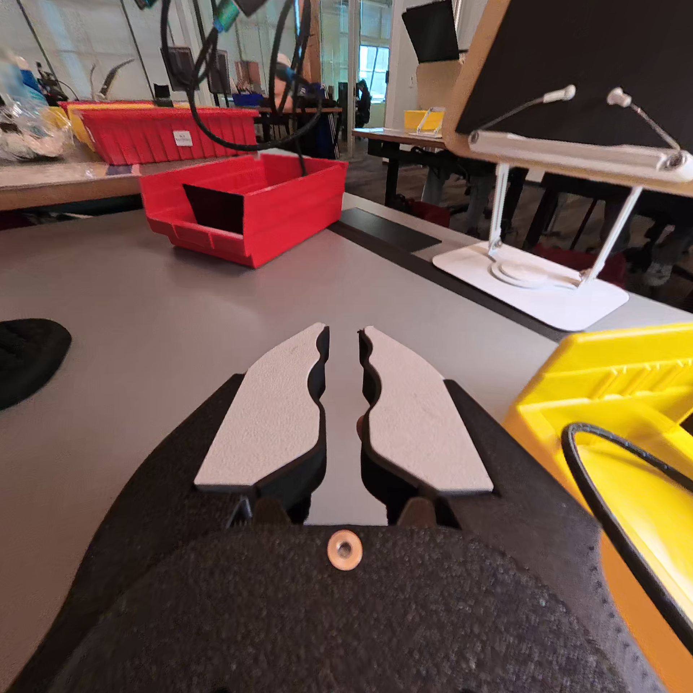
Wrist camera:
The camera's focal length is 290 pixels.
**How far off is pixel [194, 415] from pixel [661, 497]?
a) 17.3cm
b) 28.4cm**
b)

**How far off is pixel [343, 423] from pixel [687, 207]?
a) 87.9cm
b) 161.0cm
c) 294.9cm**
b)

**How far off is pixel [388, 431] from pixel [70, 172]?
a) 57.7cm
b) 93.2cm
c) 35.7cm**
b)

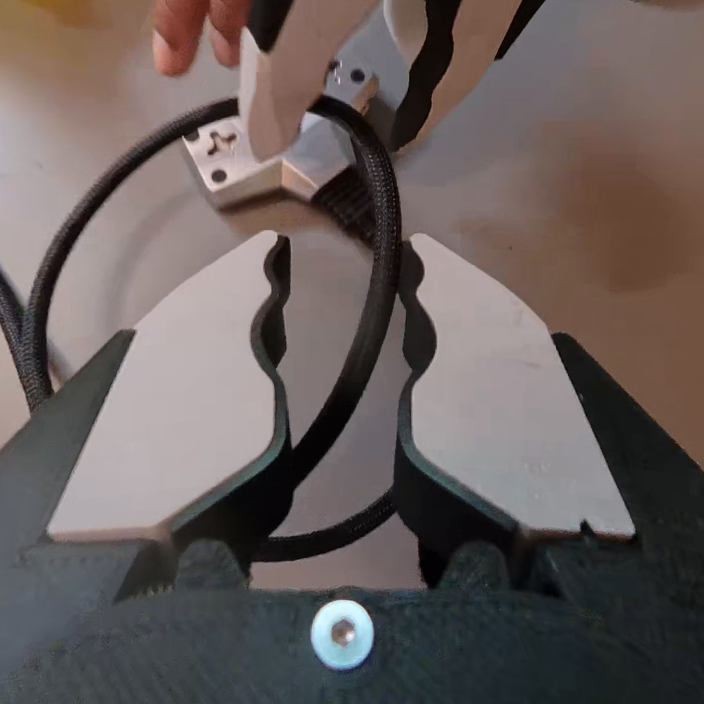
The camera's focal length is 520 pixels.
**How far off is pixel [262, 226] from pixel [266, 400]?
a) 17.7cm
b) 4.5cm
c) 8.9cm
d) 35.1cm**
a)

**How far off is pixel [519, 217] from pixel [351, 90]?
a) 10.6cm
b) 4.9cm**
a)

**How far off is pixel [347, 473] from pixel [566, 5]?
a) 6.7cm
b) 27.9cm
c) 13.7cm
d) 56.8cm**
b)

